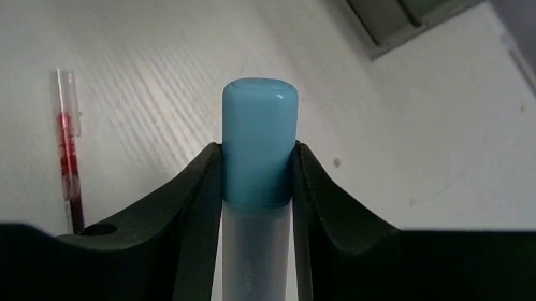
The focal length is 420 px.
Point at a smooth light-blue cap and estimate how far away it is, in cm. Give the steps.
Position in the image: (260, 105)
Endpoints: (260, 79), (260, 206)
Size in pixels = 206 - 79 = 127 px
True size ~ 4.2 cm
Distance = focal length * true size / size in pixels = 420 * 4.2 / 127 = 13.9 cm
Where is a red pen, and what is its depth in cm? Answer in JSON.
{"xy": [67, 114], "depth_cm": 26.9}
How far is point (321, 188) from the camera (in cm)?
10.1
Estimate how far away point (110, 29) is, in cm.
29.1
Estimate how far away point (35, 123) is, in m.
0.266
